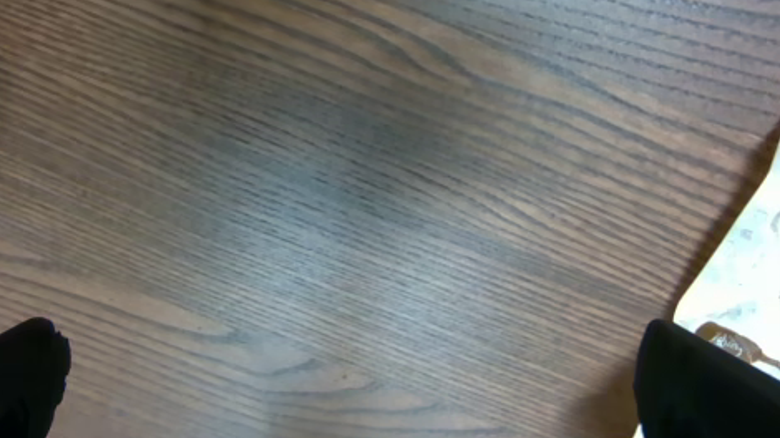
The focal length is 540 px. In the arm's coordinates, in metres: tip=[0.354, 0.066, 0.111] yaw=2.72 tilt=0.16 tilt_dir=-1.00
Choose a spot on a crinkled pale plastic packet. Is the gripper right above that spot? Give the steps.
Crinkled pale plastic packet: pixel (779, 297)
Going straight down, the gripper lands at: (382, 140)
Error right in the image ~ 0.146 m
Error up in the image ~ -0.049 m
Image right, in the arm's axes = (cos(yaw), sin(yaw)) = (cos(2.72), sin(2.72)) = (-0.912, 0.409)
Image up, in the arm's axes = (-sin(yaw), cos(yaw)) = (-0.409, -0.912)
Move = error right * image right + error up * image up = 0.146 * (-0.912, 0.409) + (-0.049) * (-0.409, -0.912) = (-0.113, 0.104) m
Target = tip + move = (0.354, 0.066) + (-0.113, 0.104) = (0.241, 0.170) m
Distance to move = sqrt((-0.113)**2 + 0.104**2) = 0.154 m
Lined up (within 0.02 m)? 0.154 >= 0.02, so no
